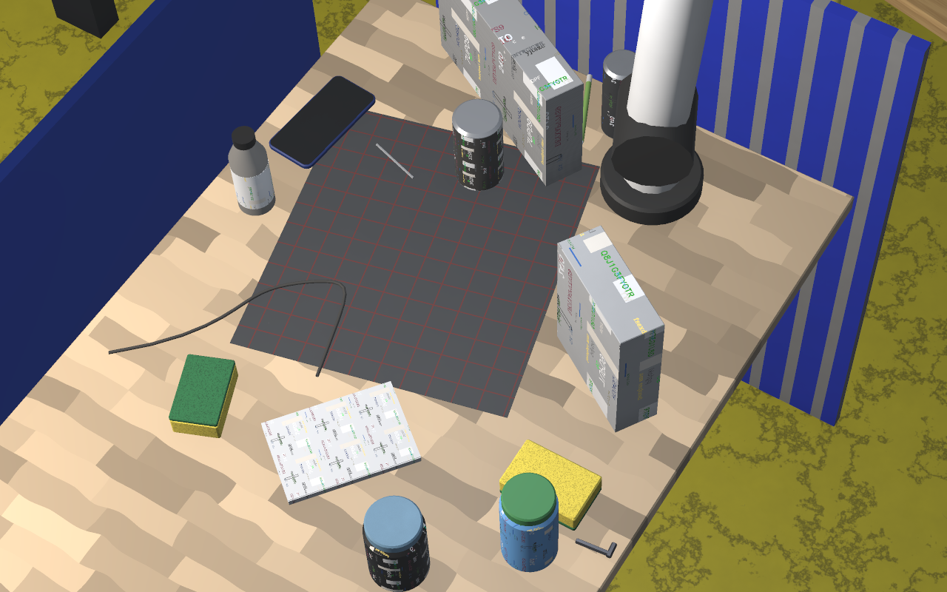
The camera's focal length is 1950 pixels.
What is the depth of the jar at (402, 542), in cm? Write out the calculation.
True size ≈ 7.2 cm
Opposite edges: (365, 547), (427, 540)
Size in the image = √((427 - 365)² + (547 - 540)²) = 62 px
Distance from the camera = focal length · true size / size in the image = 1950 · 7.2 / 62 = 226.5 cm
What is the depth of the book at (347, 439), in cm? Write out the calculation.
True size ≈ 16.9 cm
Opposite edges: (275, 463), (406, 420)
Size in the image = √((406 - 275)² + (463 - 420)²) = 138 px
Distance from the camera = focal length · true size / size in the image = 1950 · 16.9 / 138 = 238.8 cm
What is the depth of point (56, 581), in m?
2.322
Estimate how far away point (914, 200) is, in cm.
359.3
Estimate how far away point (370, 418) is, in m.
2.421
